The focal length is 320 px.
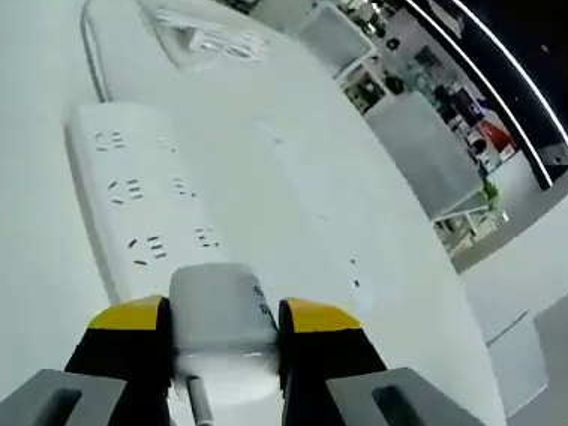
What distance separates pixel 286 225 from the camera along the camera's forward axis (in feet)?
1.17

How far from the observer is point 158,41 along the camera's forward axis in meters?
0.37

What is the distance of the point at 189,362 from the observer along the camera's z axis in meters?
0.09

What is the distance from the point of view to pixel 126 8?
362mm

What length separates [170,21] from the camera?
1.251ft

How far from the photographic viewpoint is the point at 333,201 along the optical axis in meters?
0.47

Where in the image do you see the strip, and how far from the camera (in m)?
[141, 203], 0.196 m

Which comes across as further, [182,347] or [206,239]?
[206,239]

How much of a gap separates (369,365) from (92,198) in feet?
0.63

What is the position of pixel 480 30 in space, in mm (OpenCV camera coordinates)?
(2724, -2167, 3074)

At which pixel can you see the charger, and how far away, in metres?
(225,327), 0.094 metres

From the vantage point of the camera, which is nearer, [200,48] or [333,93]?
[200,48]

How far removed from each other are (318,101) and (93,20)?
20.90 inches

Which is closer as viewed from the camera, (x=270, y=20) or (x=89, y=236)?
(x=89, y=236)

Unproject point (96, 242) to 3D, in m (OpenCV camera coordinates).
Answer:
(-0.123, 0.024, 0.186)

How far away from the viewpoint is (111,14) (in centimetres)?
32.7

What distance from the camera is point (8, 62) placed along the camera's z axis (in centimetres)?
18.0

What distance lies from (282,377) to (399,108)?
1.23m

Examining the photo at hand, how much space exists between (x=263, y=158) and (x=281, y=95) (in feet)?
0.75
